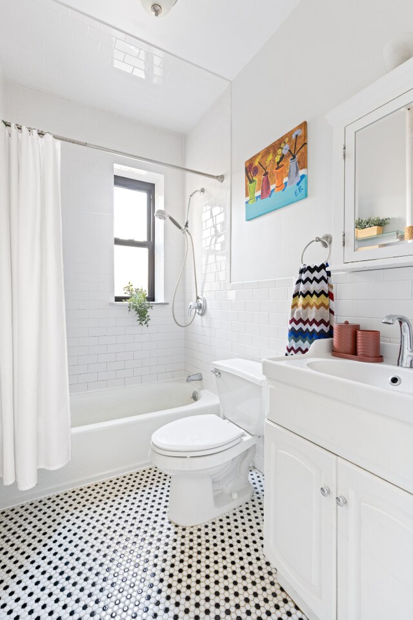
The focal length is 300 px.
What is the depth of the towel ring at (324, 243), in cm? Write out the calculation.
Edges: (301, 253), (330, 253)
Real size ~ 14.4 cm
Size in the image = 330 - 301 = 29 px
Distance from the camera = focal length * real size / size in the image = 300 * 14.4 / 29 = 149.0 cm
